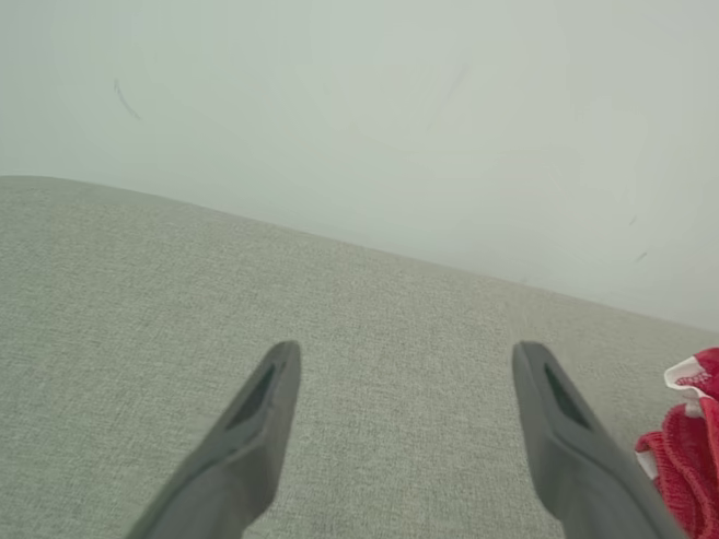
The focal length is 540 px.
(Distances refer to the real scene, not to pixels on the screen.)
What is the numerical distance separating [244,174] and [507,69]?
0.897 feet

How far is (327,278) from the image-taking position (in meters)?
0.359

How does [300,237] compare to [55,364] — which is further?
[300,237]

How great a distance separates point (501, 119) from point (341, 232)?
19.8 centimetres

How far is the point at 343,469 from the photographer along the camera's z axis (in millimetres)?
224

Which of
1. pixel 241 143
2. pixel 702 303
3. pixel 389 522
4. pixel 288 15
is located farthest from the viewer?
pixel 702 303

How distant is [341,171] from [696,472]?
412mm

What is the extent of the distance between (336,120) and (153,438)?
374mm

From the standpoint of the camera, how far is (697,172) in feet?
1.705

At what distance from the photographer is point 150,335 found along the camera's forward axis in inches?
10.81

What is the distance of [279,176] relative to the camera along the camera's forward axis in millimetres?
553

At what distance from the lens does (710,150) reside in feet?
1.668

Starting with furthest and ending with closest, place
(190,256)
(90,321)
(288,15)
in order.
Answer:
1. (288,15)
2. (190,256)
3. (90,321)

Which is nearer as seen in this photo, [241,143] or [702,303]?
[241,143]

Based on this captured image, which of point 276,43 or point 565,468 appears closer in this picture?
point 565,468

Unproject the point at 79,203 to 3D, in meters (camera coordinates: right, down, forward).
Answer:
(-0.196, -0.046, 0.387)

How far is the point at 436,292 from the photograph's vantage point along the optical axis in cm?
37.7

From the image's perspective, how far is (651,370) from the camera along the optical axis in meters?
0.347

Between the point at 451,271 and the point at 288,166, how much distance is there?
0.218 meters

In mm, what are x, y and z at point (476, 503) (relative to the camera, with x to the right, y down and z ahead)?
(50, 101, 221)

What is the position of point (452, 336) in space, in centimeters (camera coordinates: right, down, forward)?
(5.7, 4.1, 32.6)

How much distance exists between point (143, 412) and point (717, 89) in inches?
21.55

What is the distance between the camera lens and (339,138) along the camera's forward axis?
20.87 inches
